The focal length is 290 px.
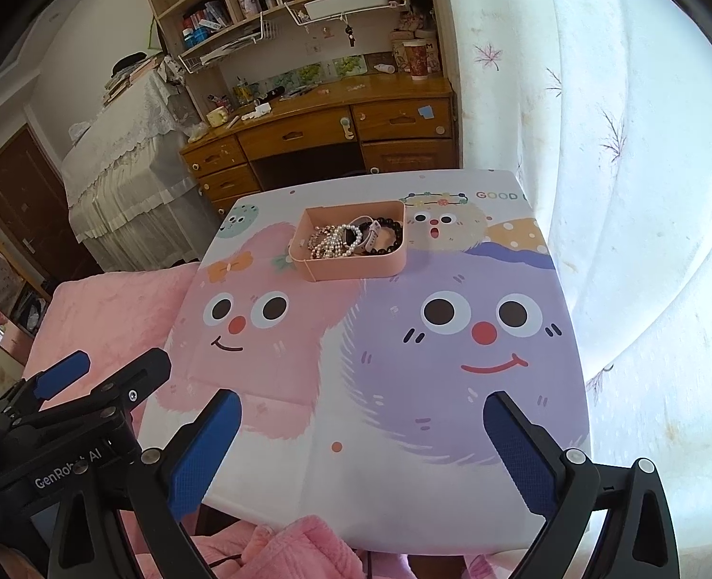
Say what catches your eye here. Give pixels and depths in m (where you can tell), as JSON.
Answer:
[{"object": "white curtain", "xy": [636, 175]}, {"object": "pink tray", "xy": [350, 270], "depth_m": 0.432}, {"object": "black bead bracelet", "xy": [391, 231]}, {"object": "cartoon-printed table", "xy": [397, 486], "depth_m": 0.260}, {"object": "pink blanket", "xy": [107, 310]}, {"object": "wooden desk", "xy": [321, 128], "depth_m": 0.971}]

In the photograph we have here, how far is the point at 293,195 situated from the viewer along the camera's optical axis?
647 millimetres

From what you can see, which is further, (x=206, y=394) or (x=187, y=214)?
(x=187, y=214)

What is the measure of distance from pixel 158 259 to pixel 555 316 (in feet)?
6.683

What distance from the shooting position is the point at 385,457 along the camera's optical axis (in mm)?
283

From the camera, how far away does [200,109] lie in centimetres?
115.0

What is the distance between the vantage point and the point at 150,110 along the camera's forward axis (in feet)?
3.206

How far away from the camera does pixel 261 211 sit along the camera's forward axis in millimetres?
638

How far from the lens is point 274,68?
120.3 cm

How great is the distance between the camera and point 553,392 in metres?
0.275

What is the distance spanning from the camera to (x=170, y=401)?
0.388 metres

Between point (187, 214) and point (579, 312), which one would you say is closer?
point (579, 312)

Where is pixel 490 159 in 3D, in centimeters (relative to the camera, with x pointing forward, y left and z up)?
(59.6, -31.6, 31.6)

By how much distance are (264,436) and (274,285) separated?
0.811 feet

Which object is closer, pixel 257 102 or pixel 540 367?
pixel 540 367

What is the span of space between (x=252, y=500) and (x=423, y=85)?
1208 millimetres

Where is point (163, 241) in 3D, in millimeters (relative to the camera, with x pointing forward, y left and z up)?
(1489, 1169, 313)

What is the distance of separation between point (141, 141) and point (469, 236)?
1565mm
